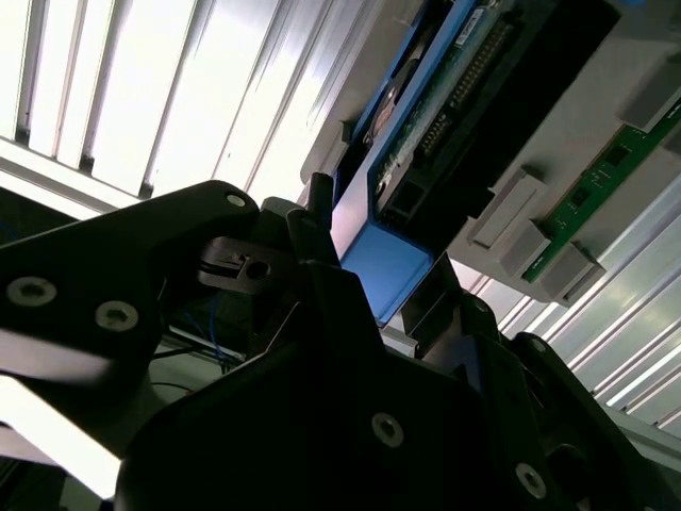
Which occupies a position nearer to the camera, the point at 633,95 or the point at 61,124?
the point at 633,95

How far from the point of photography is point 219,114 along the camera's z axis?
0.251m

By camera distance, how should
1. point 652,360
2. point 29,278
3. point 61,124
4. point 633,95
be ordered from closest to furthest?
1. point 29,278
2. point 633,95
3. point 61,124
4. point 652,360

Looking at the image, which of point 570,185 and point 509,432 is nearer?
point 509,432

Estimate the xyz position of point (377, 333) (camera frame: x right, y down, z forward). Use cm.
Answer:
(0.7, 1.6, 8.3)

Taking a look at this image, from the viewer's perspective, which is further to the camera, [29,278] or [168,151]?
[168,151]

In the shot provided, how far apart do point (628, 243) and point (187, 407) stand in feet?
1.043

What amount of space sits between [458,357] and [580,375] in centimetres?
31.6

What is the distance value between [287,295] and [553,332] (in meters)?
0.296

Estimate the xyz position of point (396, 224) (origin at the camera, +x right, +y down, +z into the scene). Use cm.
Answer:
(1.5, -0.8, 11.4)

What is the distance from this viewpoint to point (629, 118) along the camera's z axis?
23.2 centimetres

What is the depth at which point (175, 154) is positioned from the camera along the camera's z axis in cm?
26.5

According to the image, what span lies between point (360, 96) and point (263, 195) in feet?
0.296

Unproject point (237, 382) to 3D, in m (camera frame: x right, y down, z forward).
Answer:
(-0.017, 0.021, 0.069)

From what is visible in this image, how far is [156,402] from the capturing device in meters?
0.065

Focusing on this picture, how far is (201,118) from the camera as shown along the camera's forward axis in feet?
0.830

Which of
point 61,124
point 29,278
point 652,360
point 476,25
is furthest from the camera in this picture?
point 652,360

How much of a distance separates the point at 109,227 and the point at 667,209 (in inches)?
12.82

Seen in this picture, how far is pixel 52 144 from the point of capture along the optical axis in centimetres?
26.3

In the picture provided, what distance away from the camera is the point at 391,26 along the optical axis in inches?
8.55

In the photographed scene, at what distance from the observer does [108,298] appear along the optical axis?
0.066 meters

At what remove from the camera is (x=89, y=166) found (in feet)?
0.890

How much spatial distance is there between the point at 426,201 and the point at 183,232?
6.0cm
